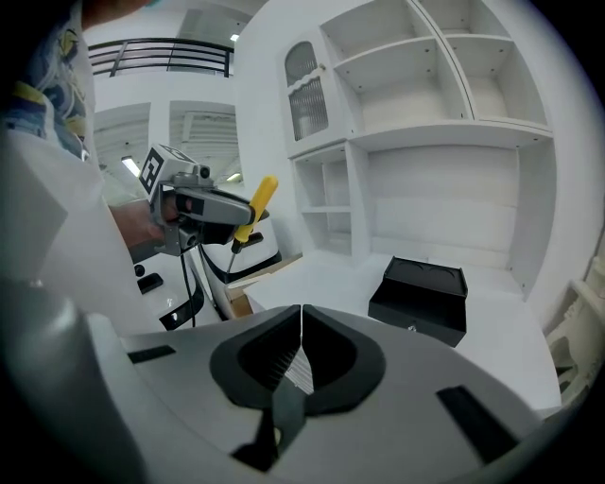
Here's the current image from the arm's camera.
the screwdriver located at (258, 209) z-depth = 16.4cm.
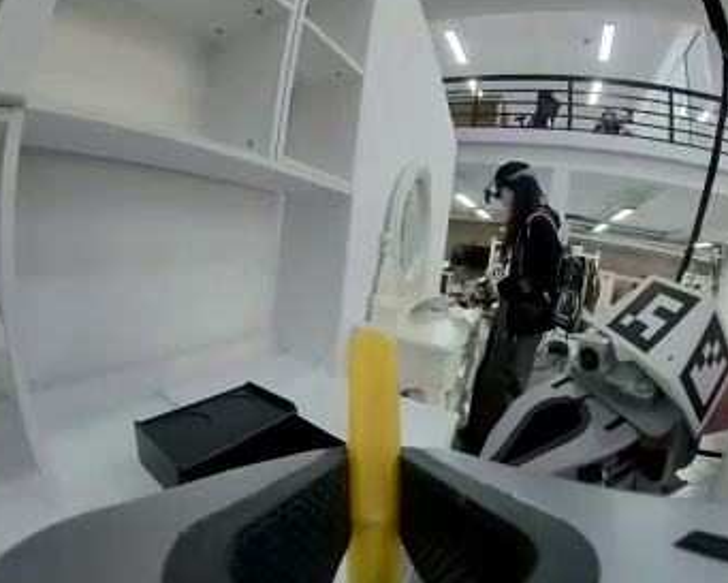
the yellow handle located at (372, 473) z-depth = 10.7cm.
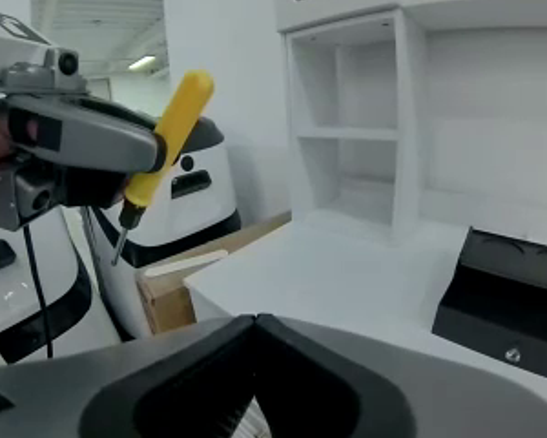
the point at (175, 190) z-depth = 88.1cm.
